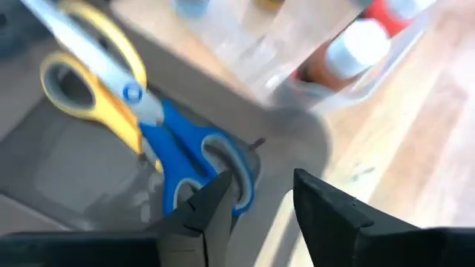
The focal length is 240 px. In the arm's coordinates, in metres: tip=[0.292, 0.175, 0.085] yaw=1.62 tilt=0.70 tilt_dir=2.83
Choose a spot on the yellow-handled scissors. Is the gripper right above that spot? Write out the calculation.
Yellow-handled scissors: at (93, 81)
Where the gripper would land: (221, 191)
Gap right in the picture ≈ -0.092 m
Gap up in the picture ≈ 0.064 m
Picture right, in the arm's axes = (cos(yaw), sin(yaw)) = (cos(1.62), sin(1.62)) = (-0.049, 0.999)
Picture up, in the arm's axes = (-sin(yaw), cos(yaw)) = (-0.999, -0.049)
Move = gap right × picture right + gap up × picture up = -0.092 × (-0.049, 0.999) + 0.064 × (-0.999, -0.049) = (-0.059, -0.095) m
Goal = tip + move = (0.292, 0.175) + (-0.059, -0.095) = (0.233, 0.080) m
Distance to move = √((-0.059)² + (-0.095)²) = 0.112 m
Lined up (within 0.02 m)? 0.112 ≥ 0.02, so no
